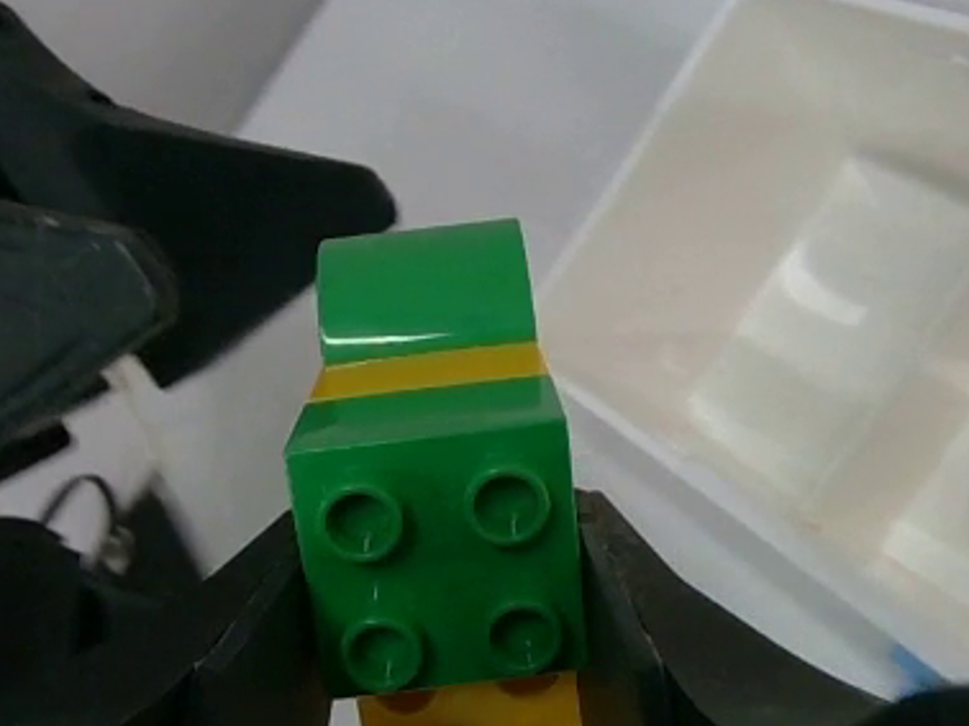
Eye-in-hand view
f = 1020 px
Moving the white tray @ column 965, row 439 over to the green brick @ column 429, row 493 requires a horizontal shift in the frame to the left.
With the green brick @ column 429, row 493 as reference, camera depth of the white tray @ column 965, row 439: farther.
